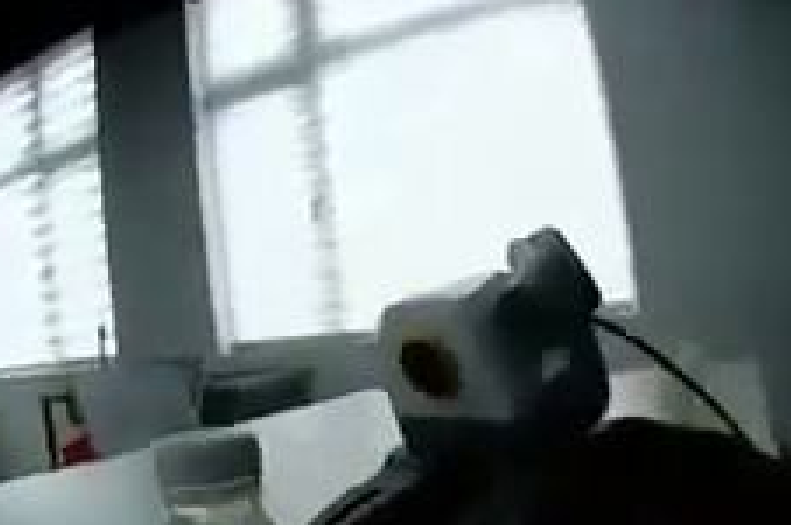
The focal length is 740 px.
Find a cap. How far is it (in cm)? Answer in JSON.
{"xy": [194, 463], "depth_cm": 20.8}
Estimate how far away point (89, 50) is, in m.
3.543
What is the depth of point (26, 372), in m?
3.813
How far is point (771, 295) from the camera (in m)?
2.028
